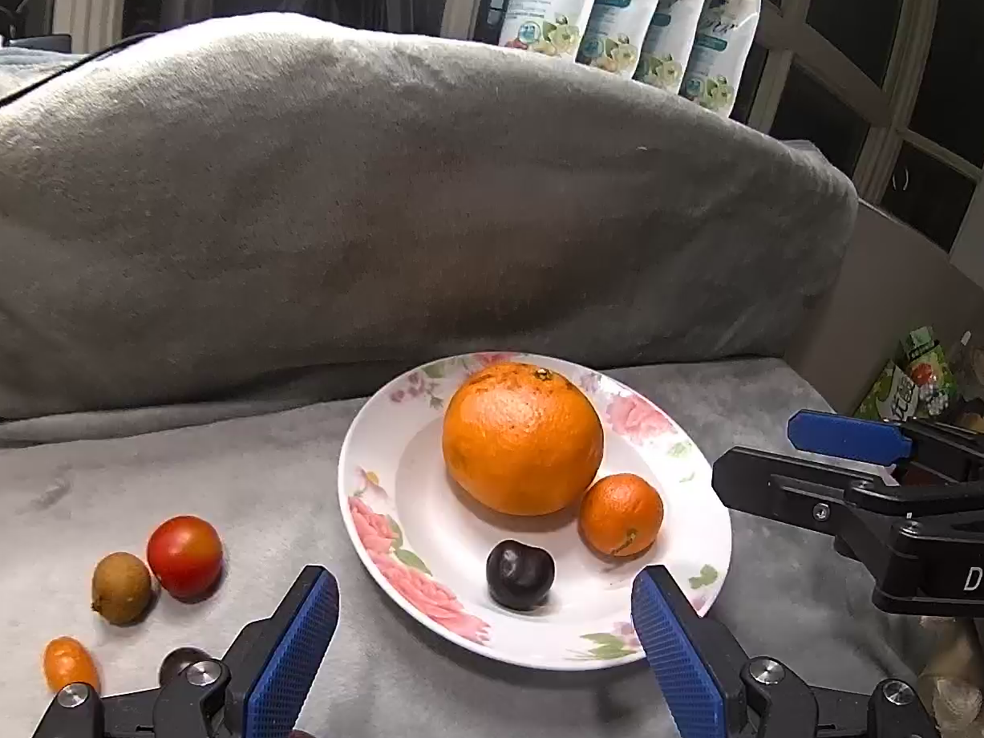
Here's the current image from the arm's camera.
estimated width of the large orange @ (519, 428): 67 mm
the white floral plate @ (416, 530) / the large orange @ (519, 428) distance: 60 mm
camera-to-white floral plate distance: 203 mm
